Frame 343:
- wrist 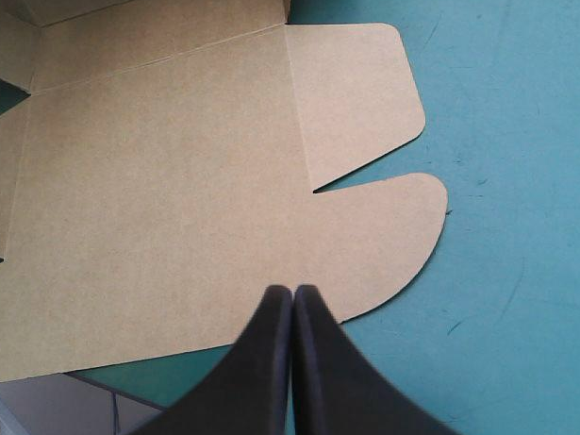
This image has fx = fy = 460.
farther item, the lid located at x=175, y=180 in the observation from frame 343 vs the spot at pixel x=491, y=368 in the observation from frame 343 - The lid located at x=175, y=180 in the observation from frame 343.
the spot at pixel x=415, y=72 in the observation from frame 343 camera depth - 382 mm.
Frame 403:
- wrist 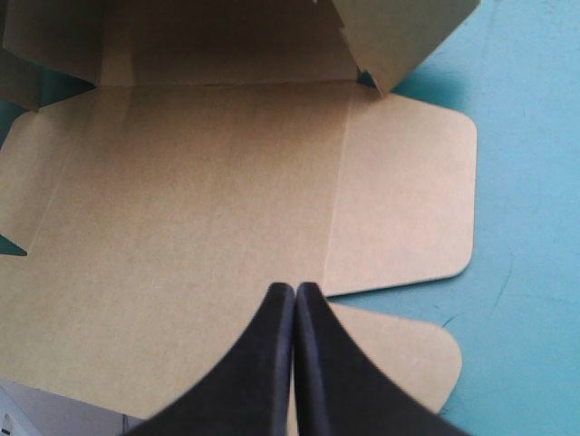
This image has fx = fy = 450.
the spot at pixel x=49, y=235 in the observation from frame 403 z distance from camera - 391 mm.
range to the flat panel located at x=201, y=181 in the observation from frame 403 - 382 mm.
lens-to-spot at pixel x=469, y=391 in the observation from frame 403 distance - 280 mm.
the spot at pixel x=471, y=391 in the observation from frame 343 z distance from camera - 288 mm.
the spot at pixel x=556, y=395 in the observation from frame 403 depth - 269 mm.
